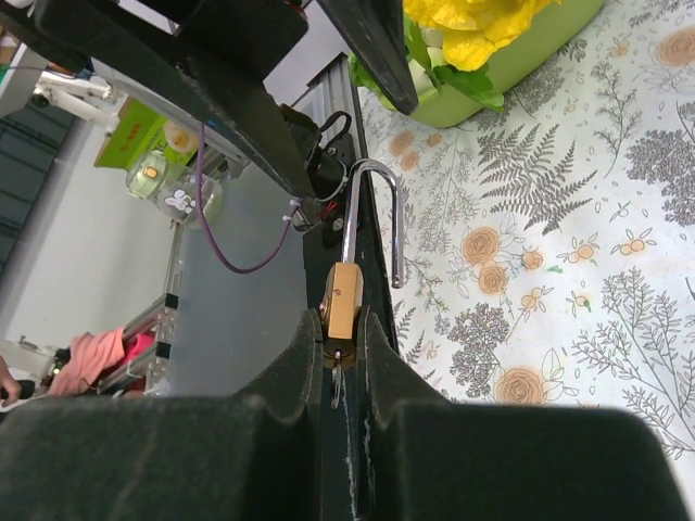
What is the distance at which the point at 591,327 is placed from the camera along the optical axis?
0.325m

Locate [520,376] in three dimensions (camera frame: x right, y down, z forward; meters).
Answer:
(0.141, 0.091, 0.347)

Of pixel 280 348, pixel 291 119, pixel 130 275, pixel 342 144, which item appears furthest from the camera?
pixel 130 275

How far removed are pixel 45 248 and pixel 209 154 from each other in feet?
5.449

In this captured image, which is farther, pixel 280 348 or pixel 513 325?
pixel 280 348

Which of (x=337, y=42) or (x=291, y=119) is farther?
(x=337, y=42)

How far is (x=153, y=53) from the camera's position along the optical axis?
0.547 feet

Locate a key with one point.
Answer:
(335, 382)

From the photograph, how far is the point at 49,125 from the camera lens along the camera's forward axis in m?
2.332

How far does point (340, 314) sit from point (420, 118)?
0.421 metres

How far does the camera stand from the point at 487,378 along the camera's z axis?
14.37 inches

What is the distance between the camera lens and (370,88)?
0.488 m

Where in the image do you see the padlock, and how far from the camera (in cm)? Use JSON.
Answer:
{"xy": [342, 304], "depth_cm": 12.9}

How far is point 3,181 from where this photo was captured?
210.6 centimetres

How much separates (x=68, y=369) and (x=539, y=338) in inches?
40.27

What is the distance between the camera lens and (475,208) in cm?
44.4

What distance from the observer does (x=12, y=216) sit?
209.2 centimetres

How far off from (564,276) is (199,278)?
27.12 inches

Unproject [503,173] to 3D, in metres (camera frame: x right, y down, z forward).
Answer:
(0.160, -0.095, 0.437)
